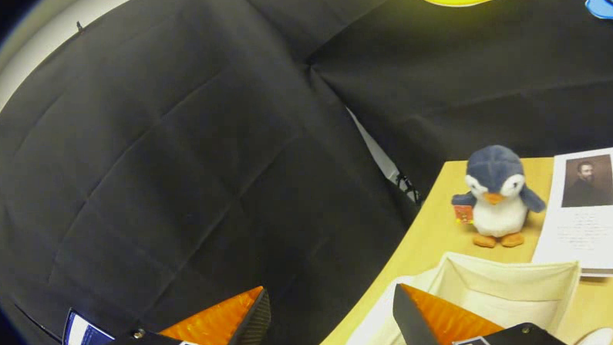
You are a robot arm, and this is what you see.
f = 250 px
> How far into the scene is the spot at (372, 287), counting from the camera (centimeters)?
54.8 cm
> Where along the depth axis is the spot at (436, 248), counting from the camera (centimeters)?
51.5 cm
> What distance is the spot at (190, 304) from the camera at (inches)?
27.8 in
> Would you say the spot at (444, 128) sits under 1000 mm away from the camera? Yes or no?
yes
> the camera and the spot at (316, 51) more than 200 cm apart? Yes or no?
no
